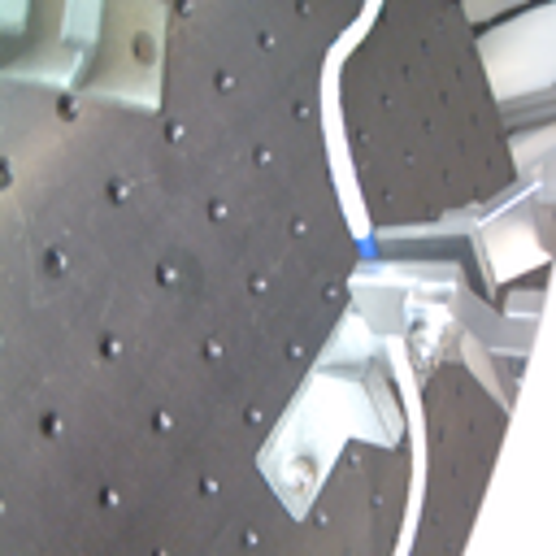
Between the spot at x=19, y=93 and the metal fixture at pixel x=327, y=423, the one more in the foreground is the spot at x=19, y=93.
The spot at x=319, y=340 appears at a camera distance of 7.4 inches.
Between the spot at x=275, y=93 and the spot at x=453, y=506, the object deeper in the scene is the spot at x=453, y=506.
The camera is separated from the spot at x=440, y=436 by 9.4 inches.
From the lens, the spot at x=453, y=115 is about 10.0 inches away.
